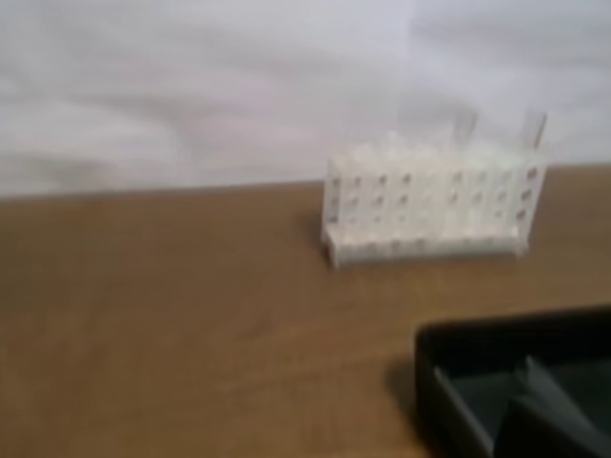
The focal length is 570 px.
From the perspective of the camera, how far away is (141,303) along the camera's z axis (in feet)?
1.443

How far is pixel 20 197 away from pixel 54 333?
267 millimetres

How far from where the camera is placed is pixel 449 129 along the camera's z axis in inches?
27.12

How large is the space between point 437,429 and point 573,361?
0.406 feet

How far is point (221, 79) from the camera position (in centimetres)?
59.3

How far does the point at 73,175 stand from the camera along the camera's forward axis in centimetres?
60.3

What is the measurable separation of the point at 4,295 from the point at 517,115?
0.592m

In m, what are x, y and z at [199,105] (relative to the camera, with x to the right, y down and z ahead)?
(-0.115, -0.134, 0.600)

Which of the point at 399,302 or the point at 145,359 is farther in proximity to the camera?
the point at 399,302

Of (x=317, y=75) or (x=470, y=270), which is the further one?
(x=317, y=75)

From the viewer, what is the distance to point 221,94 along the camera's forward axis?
60.1 cm

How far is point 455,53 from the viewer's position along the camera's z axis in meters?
0.647

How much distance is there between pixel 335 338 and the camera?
42.0cm

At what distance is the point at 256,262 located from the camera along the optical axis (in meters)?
0.507

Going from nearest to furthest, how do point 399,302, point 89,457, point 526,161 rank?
1. point 89,457
2. point 399,302
3. point 526,161

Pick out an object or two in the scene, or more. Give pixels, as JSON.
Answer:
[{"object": "tray", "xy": [596, 415]}]

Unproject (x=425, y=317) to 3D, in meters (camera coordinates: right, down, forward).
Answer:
(0.090, 0.068, 0.451)

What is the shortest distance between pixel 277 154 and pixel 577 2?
14.20 inches
